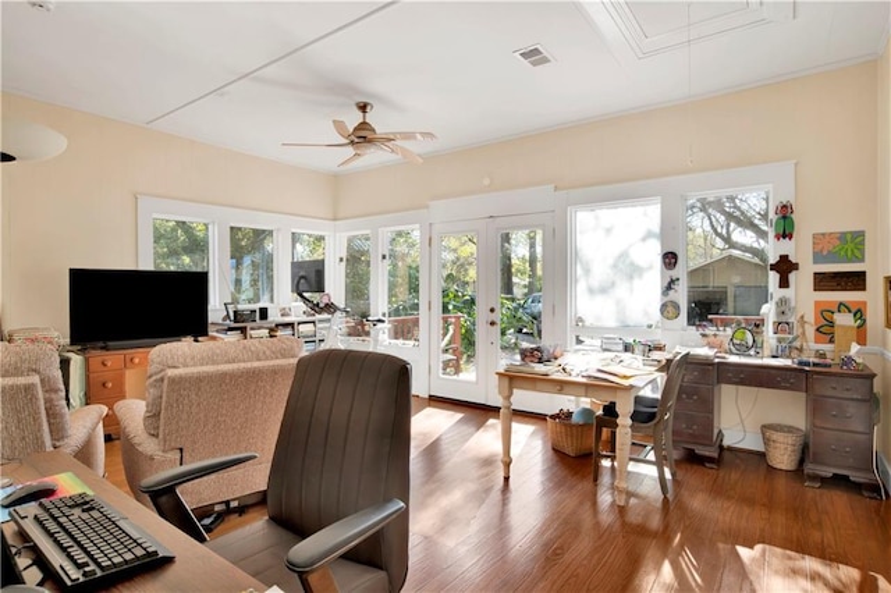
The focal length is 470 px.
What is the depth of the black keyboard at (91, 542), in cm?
98.1
